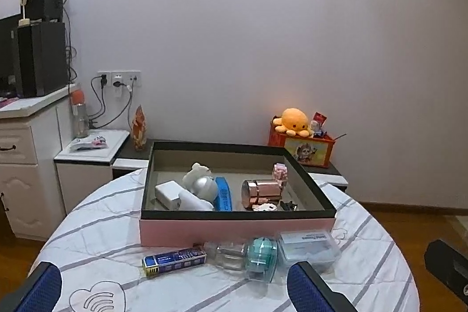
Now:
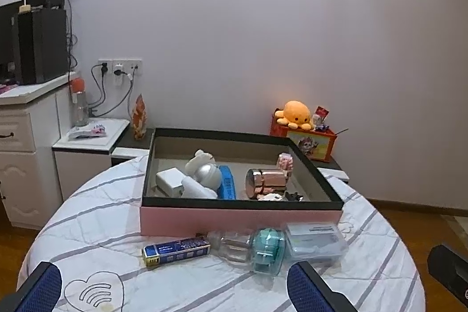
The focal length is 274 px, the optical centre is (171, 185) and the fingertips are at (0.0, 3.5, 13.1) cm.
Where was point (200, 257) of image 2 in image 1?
[197, 266]
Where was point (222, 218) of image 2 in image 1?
[218, 229]
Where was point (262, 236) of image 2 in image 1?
[256, 245]
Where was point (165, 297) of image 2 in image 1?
[164, 304]
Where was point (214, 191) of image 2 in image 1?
[210, 202]
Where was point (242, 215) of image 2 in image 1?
[238, 225]
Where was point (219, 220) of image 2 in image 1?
[215, 231]
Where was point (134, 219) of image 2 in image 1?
[134, 231]
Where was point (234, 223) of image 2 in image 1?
[230, 233]
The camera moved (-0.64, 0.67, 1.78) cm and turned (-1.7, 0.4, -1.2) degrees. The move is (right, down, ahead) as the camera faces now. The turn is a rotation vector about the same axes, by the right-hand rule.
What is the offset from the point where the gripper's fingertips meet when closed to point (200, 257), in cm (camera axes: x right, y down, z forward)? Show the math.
Match in image 1: (197, 266)
Lens distortion: small
Corrected for the turn = (197, 266) rotated by (1.7, -0.4, 1.2) degrees = (193, 258)
Shift in x = 193 − 200 = -7 px, too small to triangulate
Estimated depth ≈ 31.9 cm
Right of the camera ≈ 3.5 cm
Down from the camera ≈ 8.6 cm
Offset = (right, down, depth) − fingertips = (3.5, 8.6, 31.9) − (0.0, 3.5, 13.1) = (3.5, 5.1, 18.8) cm
Between the fingers? no
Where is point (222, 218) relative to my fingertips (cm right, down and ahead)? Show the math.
Match in image 1: (218, 229)
Lens distortion: small
Corrected for the turn = (218, 229) rotated by (1.7, -0.4, 1.2) degrees = (215, 222)
Shift in x = 215 − 222 = -7 px, too small to triangulate
Estimated depth ≈ 33.3 cm
Right of the camera ≈ 6.4 cm
Down from the camera ≈ 4.2 cm
Offset = (right, down, depth) − fingertips = (6.4, 4.2, 33.3) − (0.0, 3.5, 13.1) = (6.4, 0.7, 20.2) cm
Between the fingers? no
